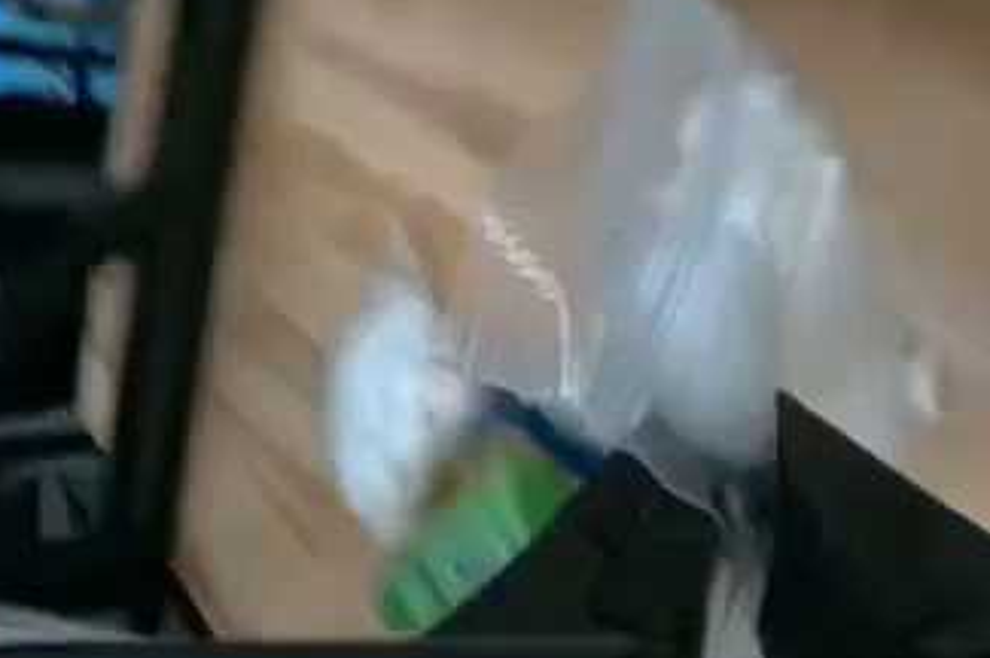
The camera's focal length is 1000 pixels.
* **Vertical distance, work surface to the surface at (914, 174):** 0.000 meters.
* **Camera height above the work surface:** 0.208 meters.
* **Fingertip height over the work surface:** 0.123 meters.
